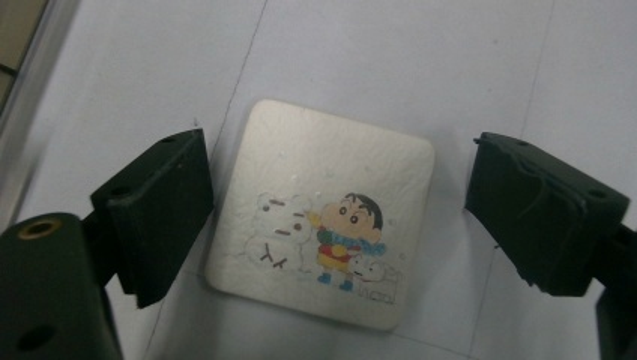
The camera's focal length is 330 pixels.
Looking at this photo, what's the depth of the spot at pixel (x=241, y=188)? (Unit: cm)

9.5 centimeters

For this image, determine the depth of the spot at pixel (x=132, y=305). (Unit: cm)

9.6 centimeters

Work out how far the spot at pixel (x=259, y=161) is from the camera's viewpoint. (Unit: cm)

9.6 centimeters

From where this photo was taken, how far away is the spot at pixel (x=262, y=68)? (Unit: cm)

10.3 centimeters

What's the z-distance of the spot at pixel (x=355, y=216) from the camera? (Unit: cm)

9.5 centimeters

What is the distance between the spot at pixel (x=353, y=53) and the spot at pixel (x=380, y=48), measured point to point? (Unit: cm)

0.9 centimeters

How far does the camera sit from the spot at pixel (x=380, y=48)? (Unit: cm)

10.5 centimeters

